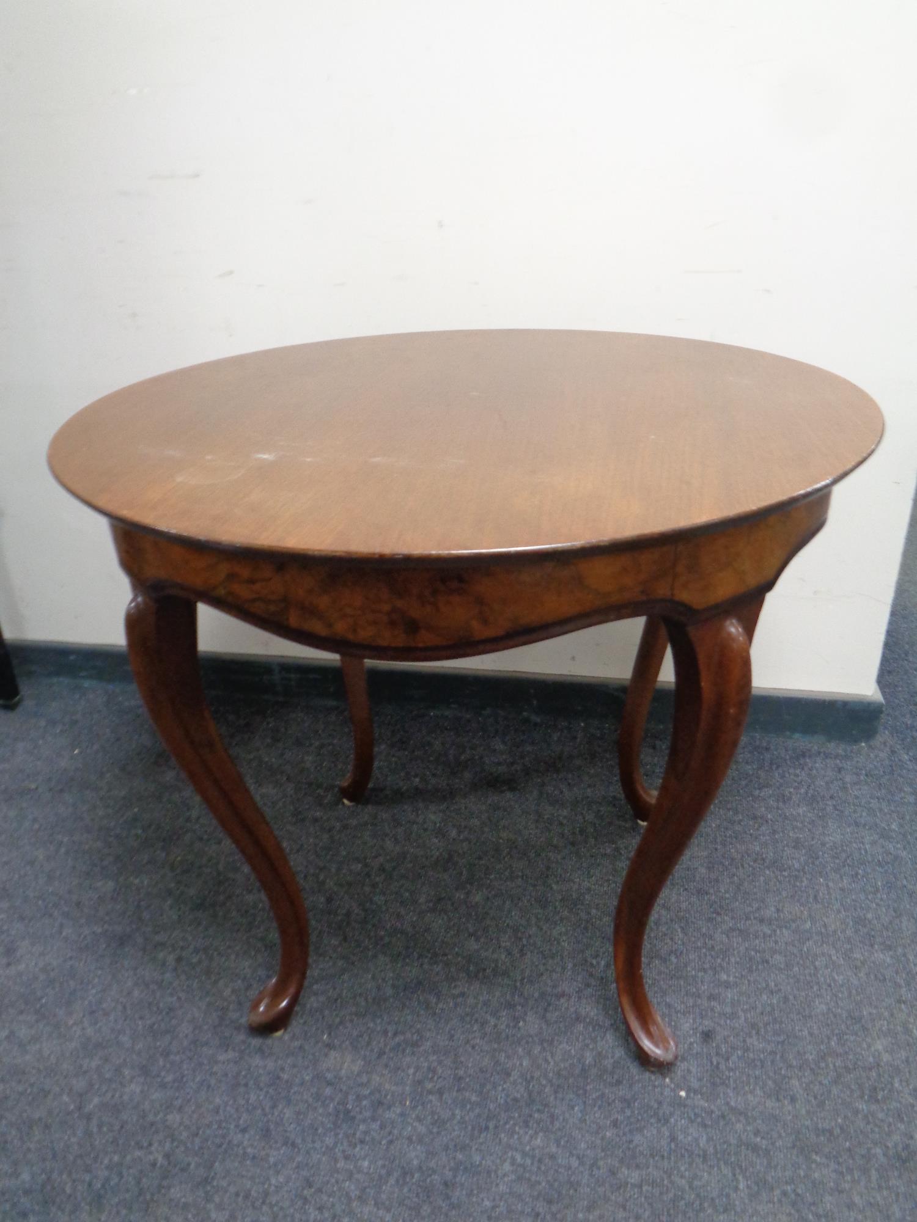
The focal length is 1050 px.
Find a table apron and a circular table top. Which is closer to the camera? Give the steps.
Table apron: at (469, 589), depth ≈ 109.5 cm
Circular table top: at (464, 441), depth ≈ 126.5 cm
Compare the depths: 109.5 < 126.5
Closer to the camera: table apron
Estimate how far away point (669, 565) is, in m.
1.116
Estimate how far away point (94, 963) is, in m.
1.720
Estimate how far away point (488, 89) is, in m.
1.770
